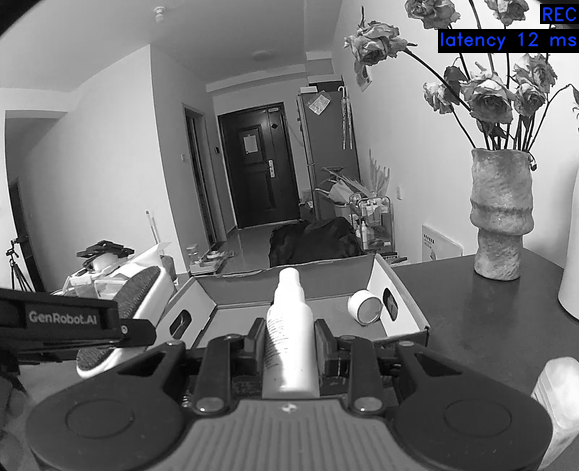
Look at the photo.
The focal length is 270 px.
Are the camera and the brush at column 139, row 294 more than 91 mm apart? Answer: yes
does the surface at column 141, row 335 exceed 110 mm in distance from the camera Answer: yes
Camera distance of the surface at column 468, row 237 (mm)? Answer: ~925 mm
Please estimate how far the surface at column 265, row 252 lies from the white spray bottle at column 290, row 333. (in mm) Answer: ~3200 mm
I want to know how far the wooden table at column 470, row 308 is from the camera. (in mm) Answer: ~351 mm
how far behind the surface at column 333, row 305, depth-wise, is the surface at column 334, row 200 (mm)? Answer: ~2137 mm
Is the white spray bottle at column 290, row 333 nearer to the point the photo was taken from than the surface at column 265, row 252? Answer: yes
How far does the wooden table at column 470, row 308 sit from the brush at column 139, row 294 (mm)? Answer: ~437 mm
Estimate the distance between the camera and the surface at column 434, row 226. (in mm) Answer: ~1237 mm
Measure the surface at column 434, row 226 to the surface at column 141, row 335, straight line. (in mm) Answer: ~1389 mm
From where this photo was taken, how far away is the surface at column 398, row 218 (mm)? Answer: ~1778 mm
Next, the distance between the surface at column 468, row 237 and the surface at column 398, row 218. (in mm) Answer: ~877 mm
